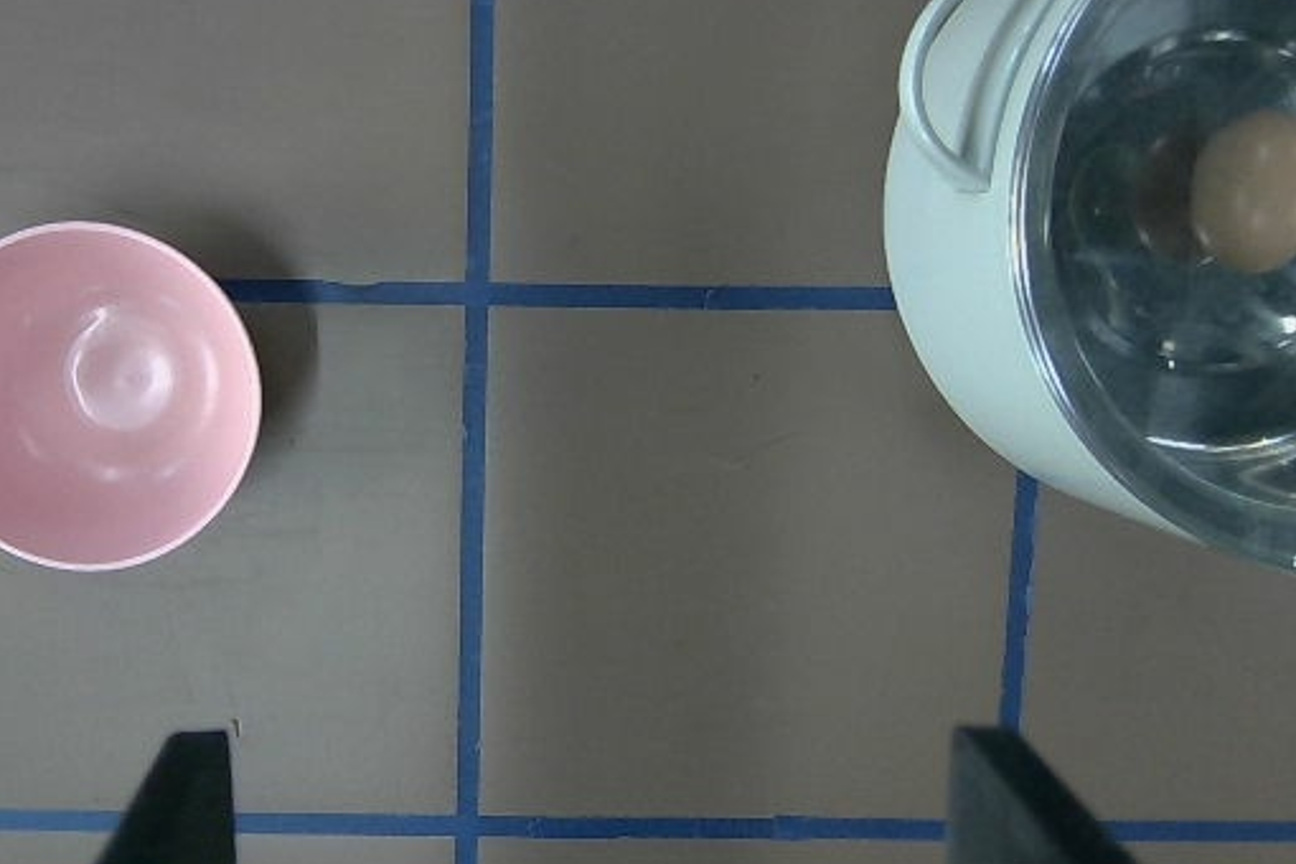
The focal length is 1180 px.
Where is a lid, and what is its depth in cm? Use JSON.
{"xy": [1154, 191], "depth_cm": 45.7}
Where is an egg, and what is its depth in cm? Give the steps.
Position in the image: (1243, 176)
Endpoints: (1243, 118), (1243, 270)
Span in the image = 270 − 118 = 152 px
Real span ≈ 5.6 cm
Depth = focal length × real span / span in the image = 1180 × 5.6 / 152 = 43.5 cm
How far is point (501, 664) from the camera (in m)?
0.517
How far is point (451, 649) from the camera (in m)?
0.516
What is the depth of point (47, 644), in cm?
51.6
